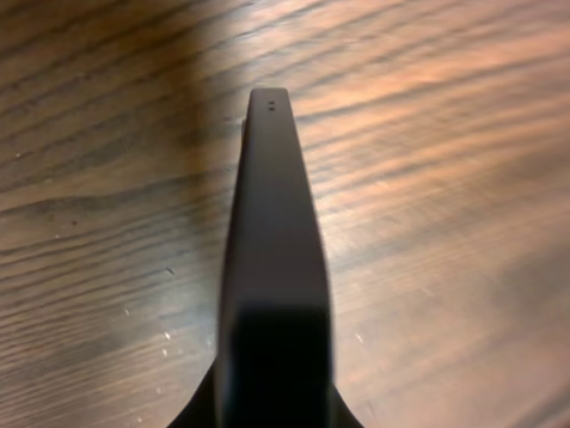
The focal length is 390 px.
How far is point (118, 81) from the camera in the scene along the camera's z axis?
112mm

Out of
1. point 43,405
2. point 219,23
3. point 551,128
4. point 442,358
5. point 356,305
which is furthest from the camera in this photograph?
point 356,305

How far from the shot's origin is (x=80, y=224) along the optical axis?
0.133 metres

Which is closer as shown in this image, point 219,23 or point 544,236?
point 219,23

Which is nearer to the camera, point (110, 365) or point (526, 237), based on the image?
point (110, 365)

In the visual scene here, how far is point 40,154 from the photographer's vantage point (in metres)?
0.117

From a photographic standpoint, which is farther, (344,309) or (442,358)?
(344,309)

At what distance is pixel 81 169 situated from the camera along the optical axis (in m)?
0.123

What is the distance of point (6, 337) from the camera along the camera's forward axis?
151mm

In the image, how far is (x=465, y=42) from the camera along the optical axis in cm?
13.2

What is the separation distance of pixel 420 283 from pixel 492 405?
13.1 centimetres

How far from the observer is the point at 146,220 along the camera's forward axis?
138 mm

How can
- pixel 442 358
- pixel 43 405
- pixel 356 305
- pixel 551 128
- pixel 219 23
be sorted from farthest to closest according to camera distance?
pixel 356 305, pixel 551 128, pixel 219 23, pixel 442 358, pixel 43 405

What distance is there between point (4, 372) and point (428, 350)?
21.3 centimetres

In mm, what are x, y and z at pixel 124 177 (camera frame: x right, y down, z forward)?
(-53, -12, 128)

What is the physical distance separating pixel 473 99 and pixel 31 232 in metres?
0.165

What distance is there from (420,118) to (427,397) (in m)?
0.196

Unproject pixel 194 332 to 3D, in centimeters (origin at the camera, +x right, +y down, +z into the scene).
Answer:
(-4.1, 5.4, 17.4)

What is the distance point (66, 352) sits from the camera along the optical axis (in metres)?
0.162

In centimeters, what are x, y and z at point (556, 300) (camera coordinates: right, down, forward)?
(16.0, 5.1, 23.1)

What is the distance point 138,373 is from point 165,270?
6.2cm

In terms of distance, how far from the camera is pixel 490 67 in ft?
0.458
